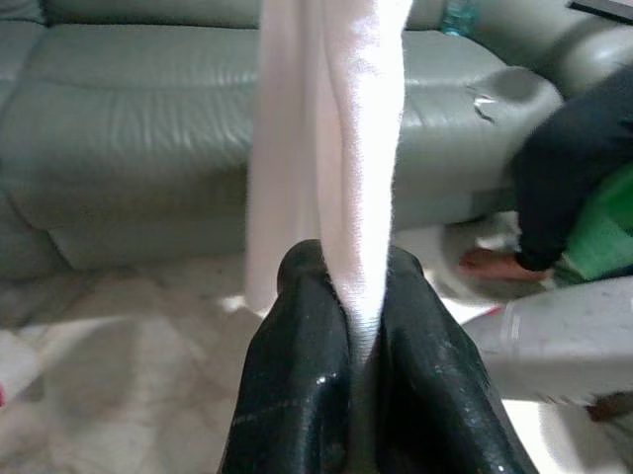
- pixel (x=446, y=23) depth from viewpoint (inches): 41.2
- measured depth of pixel (x=516, y=77) (inches): 36.6
- pixel (x=74, y=305) distance from viewpoint (inches): 34.2
- pixel (x=350, y=400) to pixel (x=497, y=183) straight line (inches): 38.1
- camera depth of pixel (x=497, y=183) (inches): 36.5
- greater camera distance (pixel (x=18, y=318), pixel (x=599, y=286)): pixel (x=18, y=318)
- pixel (x=350, y=400) observed depth (inches): 2.5
